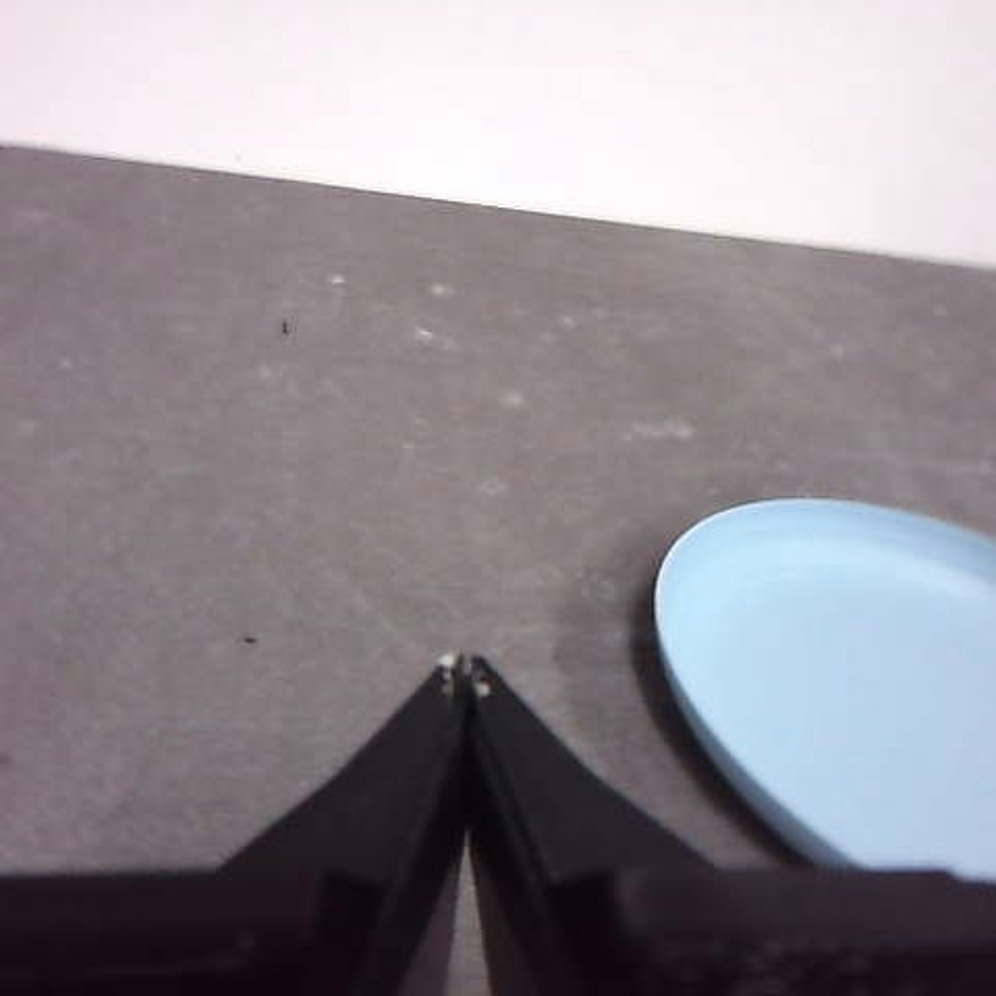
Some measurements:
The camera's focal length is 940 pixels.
From the fingertips, how far forward (along the gripper axis) is the plate located at [897, 675] in inches?

Approximately 7in.

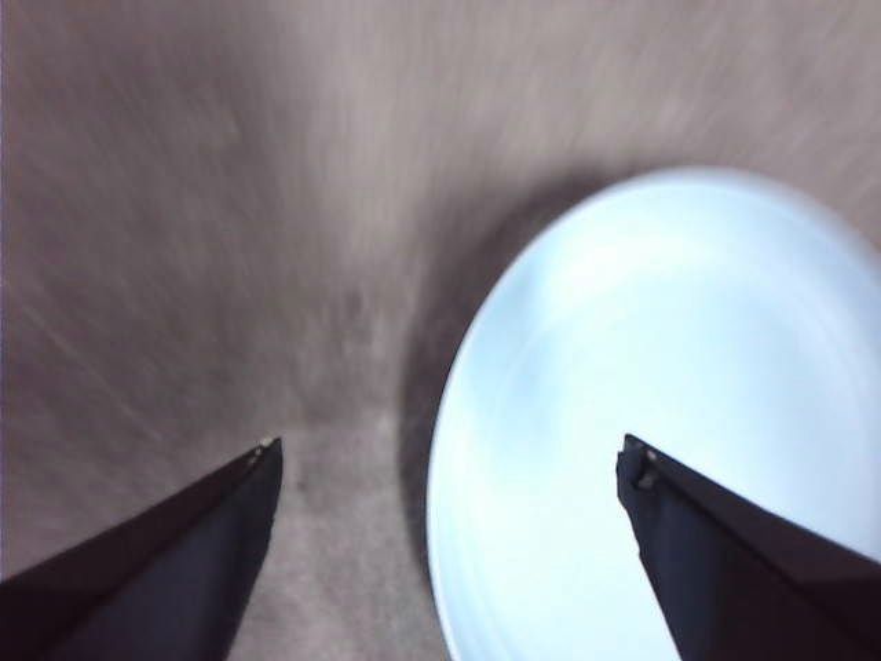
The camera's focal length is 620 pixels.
From the fingertips, how far forward (along the gripper axis) is the plate located at [661, 415] in inches?

Approximately 3in.

